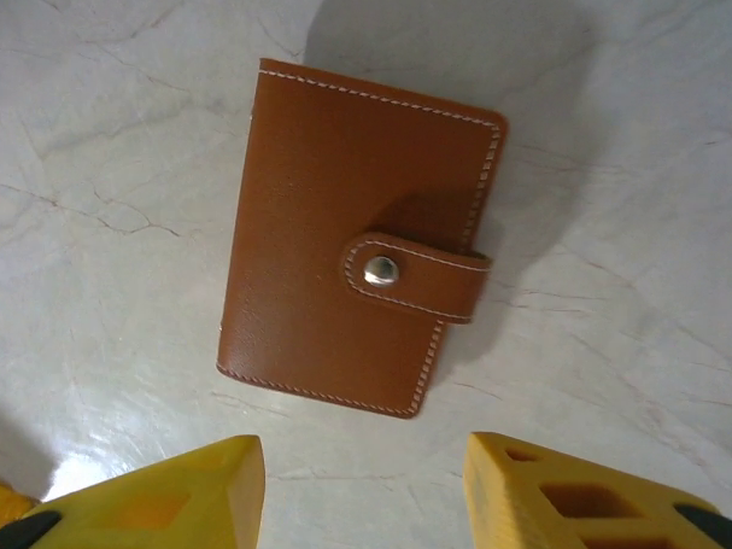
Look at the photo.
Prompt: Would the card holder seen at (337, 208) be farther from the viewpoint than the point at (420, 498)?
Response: No.

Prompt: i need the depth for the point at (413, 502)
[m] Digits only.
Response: 0.19

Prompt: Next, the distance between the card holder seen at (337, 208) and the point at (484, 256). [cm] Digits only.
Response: 5

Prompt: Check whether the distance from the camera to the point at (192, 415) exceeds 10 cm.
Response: Yes.

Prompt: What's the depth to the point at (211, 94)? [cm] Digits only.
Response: 16

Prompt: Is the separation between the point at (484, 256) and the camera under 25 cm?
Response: Yes.

